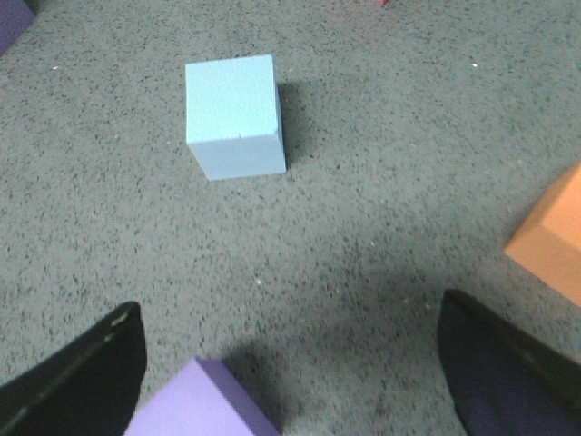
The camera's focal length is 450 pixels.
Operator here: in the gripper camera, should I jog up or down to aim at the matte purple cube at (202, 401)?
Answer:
down
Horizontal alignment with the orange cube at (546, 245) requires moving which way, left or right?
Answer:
right
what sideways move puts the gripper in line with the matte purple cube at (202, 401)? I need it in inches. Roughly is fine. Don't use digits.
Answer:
two inches to the left
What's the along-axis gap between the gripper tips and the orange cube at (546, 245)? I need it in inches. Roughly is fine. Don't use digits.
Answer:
five inches
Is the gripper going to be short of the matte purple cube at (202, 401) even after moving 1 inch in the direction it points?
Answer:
yes
